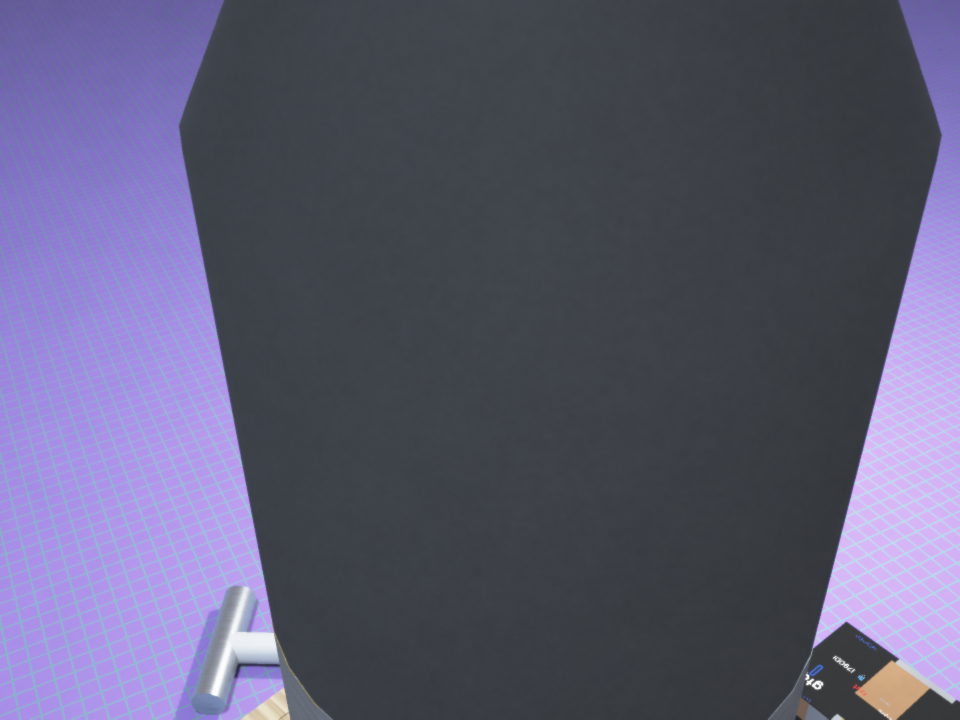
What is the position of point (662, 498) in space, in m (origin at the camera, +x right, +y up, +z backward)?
(0.018, -0.014, -0.105)

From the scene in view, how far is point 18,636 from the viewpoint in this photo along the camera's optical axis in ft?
2.878

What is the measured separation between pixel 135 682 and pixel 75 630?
85 mm

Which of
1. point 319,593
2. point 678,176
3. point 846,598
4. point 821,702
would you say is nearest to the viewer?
point 678,176

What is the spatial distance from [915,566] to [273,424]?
92.7 cm

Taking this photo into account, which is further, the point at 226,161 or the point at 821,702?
the point at 821,702

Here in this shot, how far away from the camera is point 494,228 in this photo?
0.089m

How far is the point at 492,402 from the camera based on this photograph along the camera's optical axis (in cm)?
9.8

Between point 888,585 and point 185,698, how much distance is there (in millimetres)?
601

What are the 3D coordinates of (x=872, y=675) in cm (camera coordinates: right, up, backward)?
(29.7, -23.9, -78.6)

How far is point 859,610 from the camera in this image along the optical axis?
887 millimetres

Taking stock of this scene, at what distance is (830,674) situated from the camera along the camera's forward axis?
0.787m

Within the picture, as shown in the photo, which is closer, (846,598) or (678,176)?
(678,176)

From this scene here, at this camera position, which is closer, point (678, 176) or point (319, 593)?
point (678, 176)

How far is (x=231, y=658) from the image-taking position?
32.62 inches

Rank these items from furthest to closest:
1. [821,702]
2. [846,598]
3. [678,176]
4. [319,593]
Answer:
[846,598], [821,702], [319,593], [678,176]

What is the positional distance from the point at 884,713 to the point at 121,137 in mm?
1485

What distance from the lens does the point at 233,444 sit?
3.550 ft

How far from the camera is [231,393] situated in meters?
0.129

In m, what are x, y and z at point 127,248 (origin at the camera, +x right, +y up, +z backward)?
(-0.487, 0.154, -1.434)

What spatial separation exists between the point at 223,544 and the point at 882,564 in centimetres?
59.9

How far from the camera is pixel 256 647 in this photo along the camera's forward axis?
83.5 centimetres

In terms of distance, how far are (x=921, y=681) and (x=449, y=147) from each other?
0.811m
